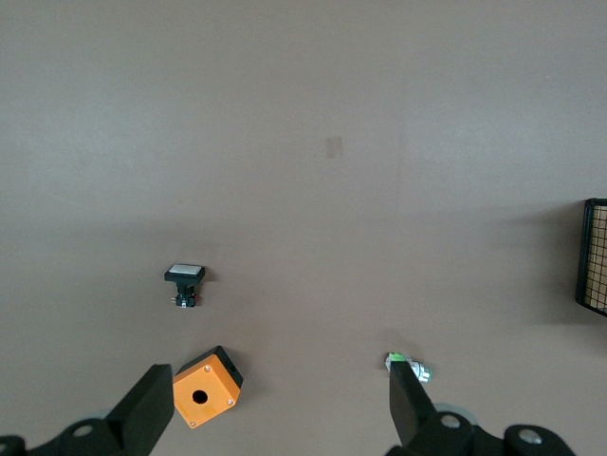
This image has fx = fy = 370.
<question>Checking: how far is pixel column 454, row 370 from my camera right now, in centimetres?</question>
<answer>I'd estimate 56.9 centimetres.</answer>
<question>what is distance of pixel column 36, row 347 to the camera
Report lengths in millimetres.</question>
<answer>The camera is 575 millimetres from pixel column 36, row 347.</answer>
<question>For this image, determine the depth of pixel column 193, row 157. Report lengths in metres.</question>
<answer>Looks like 0.527 metres.</answer>
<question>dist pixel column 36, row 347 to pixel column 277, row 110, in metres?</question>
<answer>Just about 0.526 metres.</answer>
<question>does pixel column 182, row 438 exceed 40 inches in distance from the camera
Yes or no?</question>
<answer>No.</answer>
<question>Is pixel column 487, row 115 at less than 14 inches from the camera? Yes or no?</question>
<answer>No.</answer>
